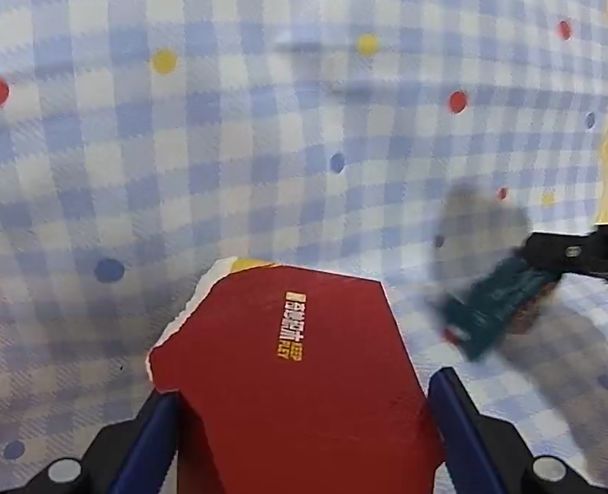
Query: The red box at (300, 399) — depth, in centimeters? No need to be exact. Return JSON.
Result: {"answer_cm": 11}
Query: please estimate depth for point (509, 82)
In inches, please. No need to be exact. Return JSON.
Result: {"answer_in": 10}
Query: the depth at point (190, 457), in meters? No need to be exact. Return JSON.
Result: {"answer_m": 0.10}
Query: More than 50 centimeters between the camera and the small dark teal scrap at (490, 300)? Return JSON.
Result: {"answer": false}
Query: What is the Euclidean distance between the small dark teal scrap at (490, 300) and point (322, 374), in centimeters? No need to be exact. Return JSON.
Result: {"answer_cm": 14}
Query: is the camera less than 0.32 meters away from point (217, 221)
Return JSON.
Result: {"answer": true}
